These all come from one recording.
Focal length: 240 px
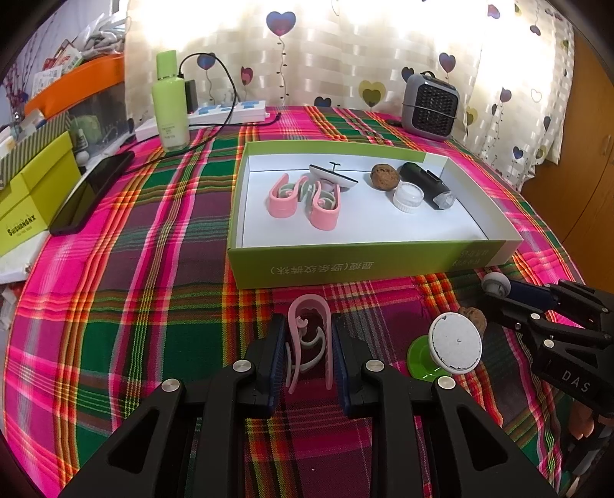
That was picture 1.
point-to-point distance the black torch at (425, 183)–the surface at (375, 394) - 217 mm
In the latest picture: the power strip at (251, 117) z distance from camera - 343 mm
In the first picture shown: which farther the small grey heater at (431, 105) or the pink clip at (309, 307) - the small grey heater
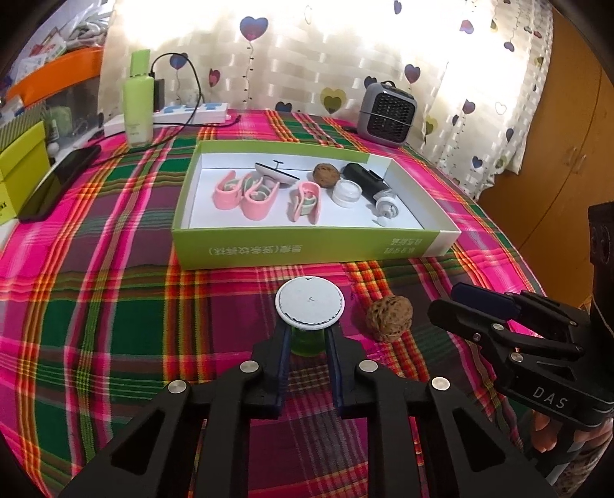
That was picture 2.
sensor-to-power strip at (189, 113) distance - 316 mm
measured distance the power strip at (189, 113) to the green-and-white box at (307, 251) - 363 mm
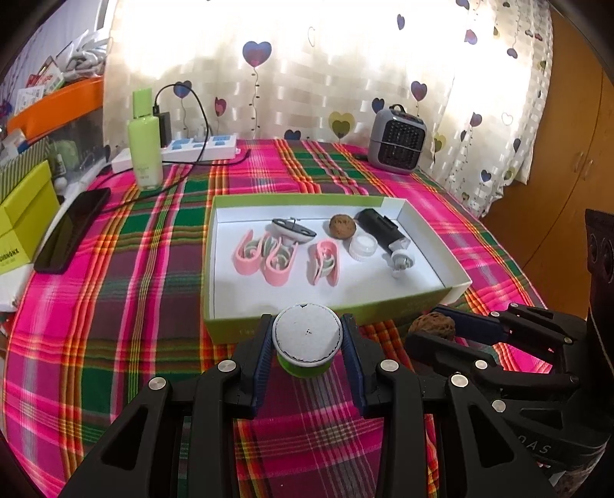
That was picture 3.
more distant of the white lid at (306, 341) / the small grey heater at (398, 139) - the small grey heater
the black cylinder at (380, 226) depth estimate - 258 mm
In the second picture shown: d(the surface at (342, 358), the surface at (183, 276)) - 113 mm
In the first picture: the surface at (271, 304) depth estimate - 136 mm
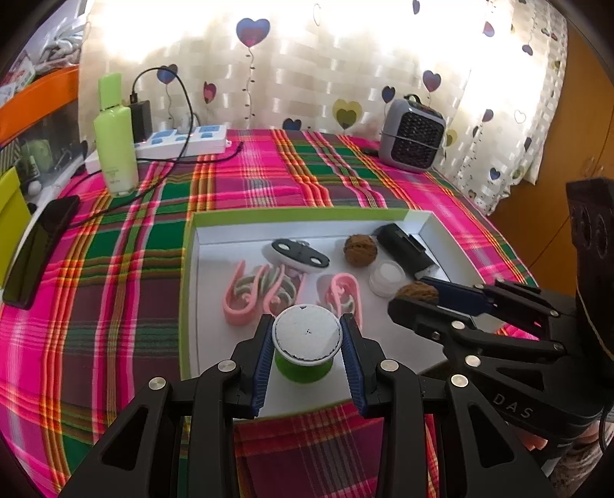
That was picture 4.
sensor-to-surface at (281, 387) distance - 127 mm
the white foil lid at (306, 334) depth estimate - 105 mm
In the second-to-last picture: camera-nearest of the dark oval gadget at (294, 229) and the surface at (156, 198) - the dark oval gadget at (294, 229)
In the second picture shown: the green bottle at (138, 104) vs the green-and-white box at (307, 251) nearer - the green-and-white box
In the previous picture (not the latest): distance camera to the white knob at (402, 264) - 227 mm
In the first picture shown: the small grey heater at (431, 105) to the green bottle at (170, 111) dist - 439 mm
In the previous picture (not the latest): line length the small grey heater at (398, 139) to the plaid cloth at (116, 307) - 506 mm
